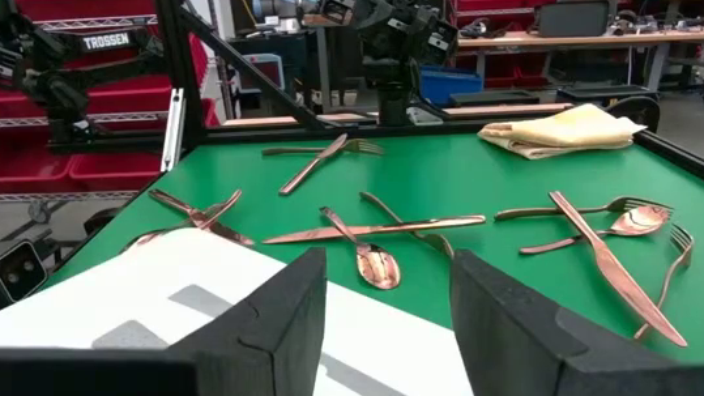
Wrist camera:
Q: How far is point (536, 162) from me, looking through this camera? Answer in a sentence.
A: Looking through the camera, point (536, 162) is about 60.6 centimeters away.
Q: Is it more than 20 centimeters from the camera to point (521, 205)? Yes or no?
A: Yes.
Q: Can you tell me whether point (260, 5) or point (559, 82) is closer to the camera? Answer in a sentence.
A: Comparing point (260, 5) and point (559, 82), the smaller distance from the camera belongs to point (260, 5).
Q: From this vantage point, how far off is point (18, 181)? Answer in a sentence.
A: Point (18, 181) lies at roughly 181.8 centimeters from the camera.
